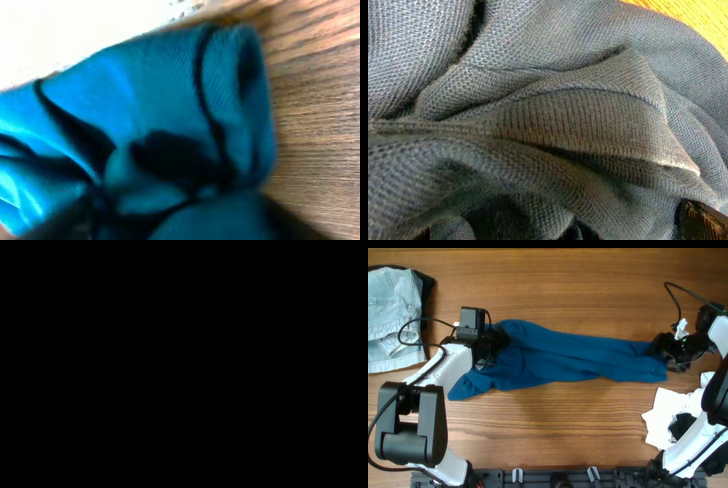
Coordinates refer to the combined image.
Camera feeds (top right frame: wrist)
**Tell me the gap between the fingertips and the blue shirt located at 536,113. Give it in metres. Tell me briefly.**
The blue shirt located at 536,113 is located 0.038 m from the end effector's fingertips.

